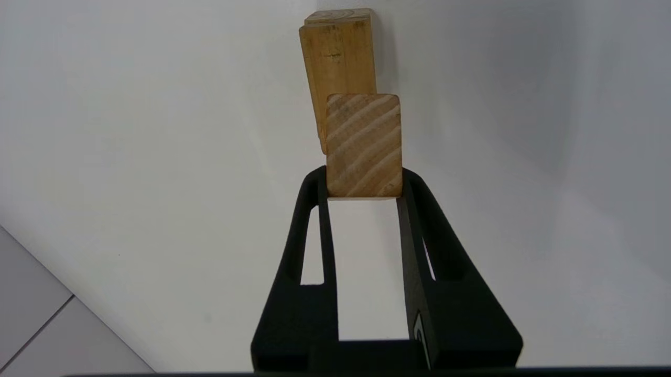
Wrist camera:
Between point (511, 187) and the triangular building block at (363, 145), the one that comes first in depth is the triangular building block at (363, 145).
In this image, the depth of point (38, 89) is roughly 233 millimeters.
In the real scene, point (511, 187) and the triangular building block at (363, 145) are separated by 147 millimeters, point to point.
Measured point to point, point (368, 307) and point (45, 127) are 296 millimeters apart.
